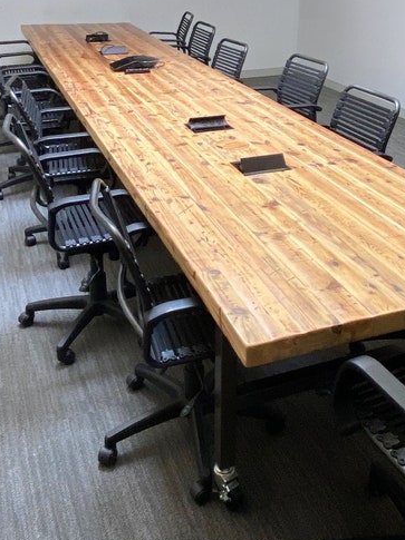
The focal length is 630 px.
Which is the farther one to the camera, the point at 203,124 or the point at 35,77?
the point at 35,77

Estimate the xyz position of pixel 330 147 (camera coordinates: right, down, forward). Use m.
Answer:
(0.57, -0.55, 2.72)

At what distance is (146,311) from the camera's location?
193cm

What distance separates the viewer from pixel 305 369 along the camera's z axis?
6.60 ft

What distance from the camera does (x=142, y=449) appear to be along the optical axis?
2261mm

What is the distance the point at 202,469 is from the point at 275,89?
274 cm

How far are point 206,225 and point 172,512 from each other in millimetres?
856

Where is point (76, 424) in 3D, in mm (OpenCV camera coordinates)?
(-435, 522, 2368)

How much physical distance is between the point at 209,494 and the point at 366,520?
470mm

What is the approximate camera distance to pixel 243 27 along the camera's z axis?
7144 mm

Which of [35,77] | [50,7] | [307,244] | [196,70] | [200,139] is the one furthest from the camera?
[50,7]

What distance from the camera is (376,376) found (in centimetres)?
145

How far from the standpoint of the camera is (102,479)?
7.06 ft

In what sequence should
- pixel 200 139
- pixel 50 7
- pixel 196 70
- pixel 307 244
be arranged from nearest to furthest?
pixel 307 244 < pixel 200 139 < pixel 196 70 < pixel 50 7

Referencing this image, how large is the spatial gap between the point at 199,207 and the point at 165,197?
0.14 meters

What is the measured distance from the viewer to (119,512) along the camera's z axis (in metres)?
2.04

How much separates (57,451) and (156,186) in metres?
0.94

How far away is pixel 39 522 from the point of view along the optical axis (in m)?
2.02

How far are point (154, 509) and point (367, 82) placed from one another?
533 centimetres

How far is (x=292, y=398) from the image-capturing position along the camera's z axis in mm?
2489

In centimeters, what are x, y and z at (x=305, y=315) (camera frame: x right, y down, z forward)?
(25, 10, 154)

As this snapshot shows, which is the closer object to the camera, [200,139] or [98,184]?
[98,184]

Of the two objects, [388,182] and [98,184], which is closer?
[98,184]
